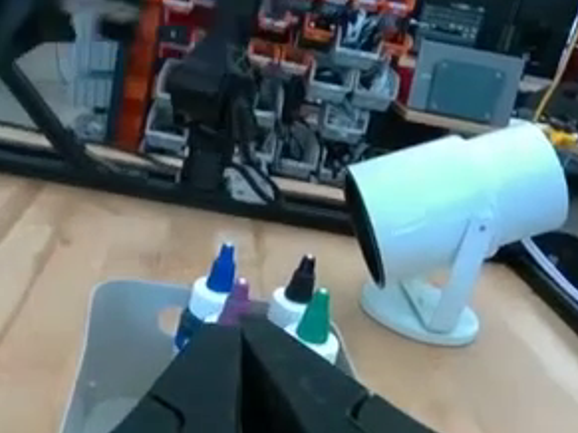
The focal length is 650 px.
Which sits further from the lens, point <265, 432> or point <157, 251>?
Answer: Point <157, 251>.
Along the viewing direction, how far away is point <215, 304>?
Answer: 0.326 metres.
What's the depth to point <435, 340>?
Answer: 0.555 metres.
